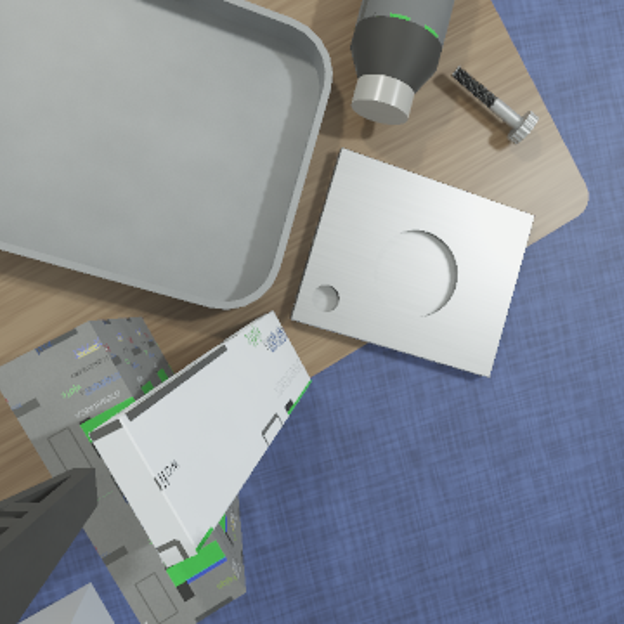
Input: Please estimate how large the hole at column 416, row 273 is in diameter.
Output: About 4.7 cm
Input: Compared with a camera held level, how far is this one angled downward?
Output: About 82 degrees
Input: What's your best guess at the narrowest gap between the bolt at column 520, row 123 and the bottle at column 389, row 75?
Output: About 1.4 cm
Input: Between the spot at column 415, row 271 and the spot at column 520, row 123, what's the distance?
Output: About 10.0 cm
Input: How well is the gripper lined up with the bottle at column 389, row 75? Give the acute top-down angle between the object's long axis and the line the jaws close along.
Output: About 76 degrees
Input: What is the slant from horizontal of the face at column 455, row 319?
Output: About 0 degrees
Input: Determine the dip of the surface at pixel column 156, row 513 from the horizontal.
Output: About 21 degrees
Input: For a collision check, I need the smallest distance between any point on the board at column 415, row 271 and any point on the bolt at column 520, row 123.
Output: About 3.4 cm
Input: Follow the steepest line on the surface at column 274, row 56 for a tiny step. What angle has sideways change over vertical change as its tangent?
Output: About 90 degrees
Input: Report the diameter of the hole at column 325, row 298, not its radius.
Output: About 1.5 cm
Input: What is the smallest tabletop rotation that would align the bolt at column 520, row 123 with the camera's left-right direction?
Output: About 36 degrees
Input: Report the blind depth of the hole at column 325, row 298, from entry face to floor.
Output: About 0.7 cm
